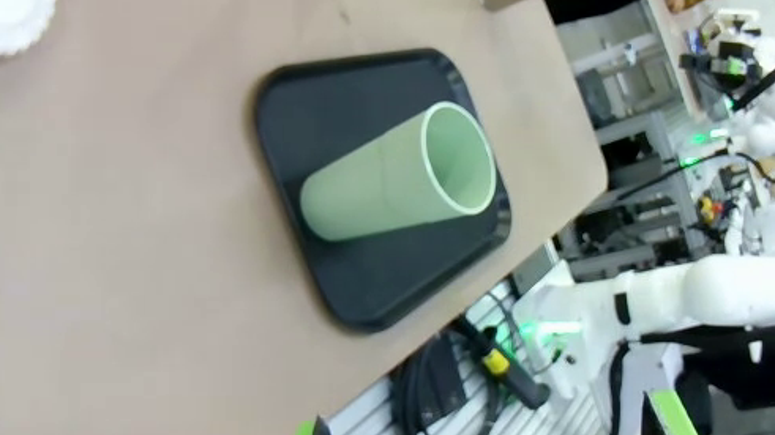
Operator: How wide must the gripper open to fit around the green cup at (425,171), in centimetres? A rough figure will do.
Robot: 7 centimetres
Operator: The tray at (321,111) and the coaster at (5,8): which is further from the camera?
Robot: The tray
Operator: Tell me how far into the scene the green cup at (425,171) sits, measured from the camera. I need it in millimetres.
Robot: 394 millimetres
